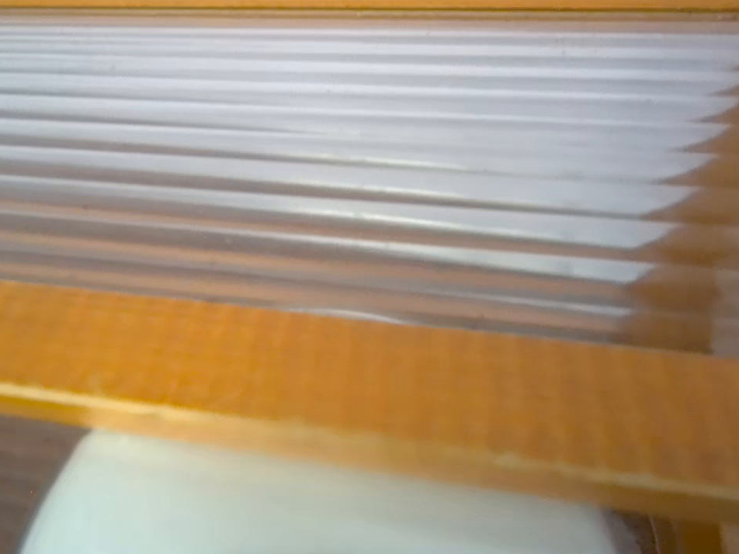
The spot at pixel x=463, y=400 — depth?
roughly 2.7 inches
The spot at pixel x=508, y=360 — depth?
roughly 2.9 inches
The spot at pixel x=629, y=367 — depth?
roughly 2.9 inches
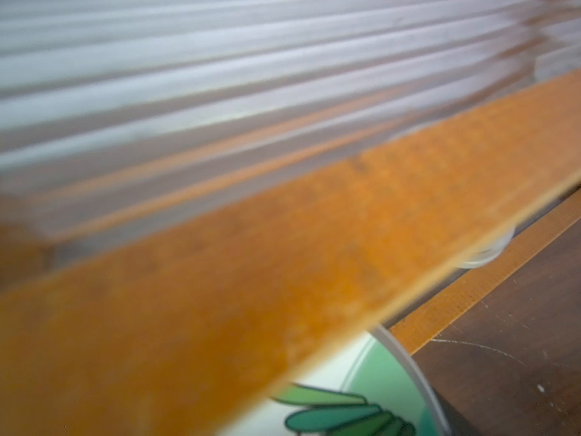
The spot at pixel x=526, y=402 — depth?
roughly 6.9 inches
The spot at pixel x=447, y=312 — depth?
roughly 7.3 inches
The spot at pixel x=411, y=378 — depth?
roughly 2.9 inches
